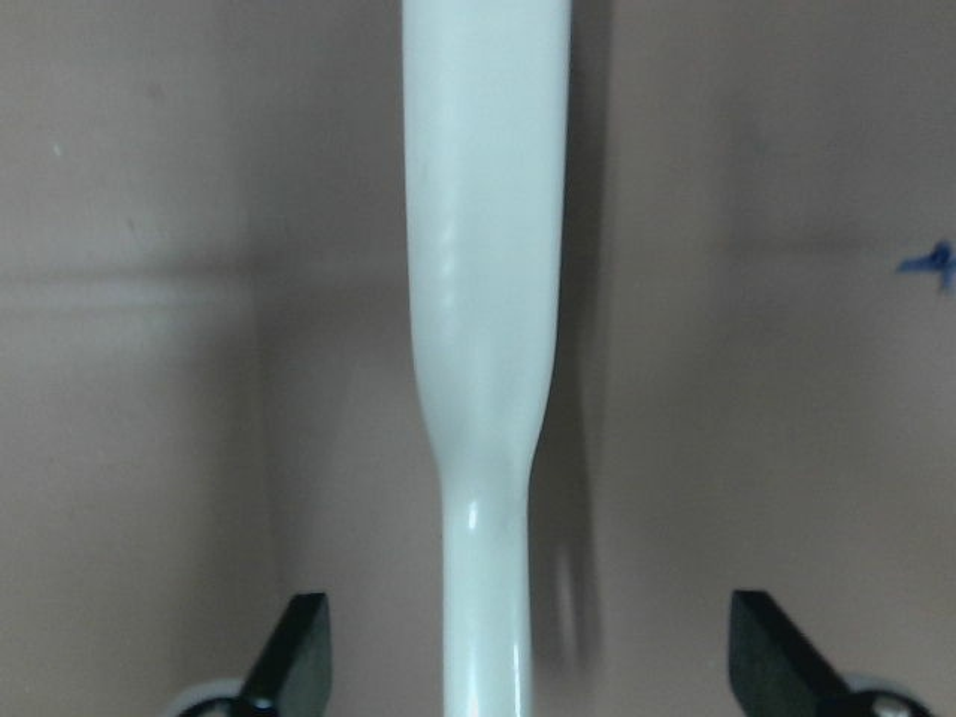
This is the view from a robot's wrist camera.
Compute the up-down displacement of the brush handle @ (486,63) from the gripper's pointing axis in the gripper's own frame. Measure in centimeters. 12.6cm up
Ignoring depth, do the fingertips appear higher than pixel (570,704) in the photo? yes
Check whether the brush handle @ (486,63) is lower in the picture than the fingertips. no
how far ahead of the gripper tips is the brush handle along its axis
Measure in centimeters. 1.7cm
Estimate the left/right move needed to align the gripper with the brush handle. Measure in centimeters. 1.2cm left
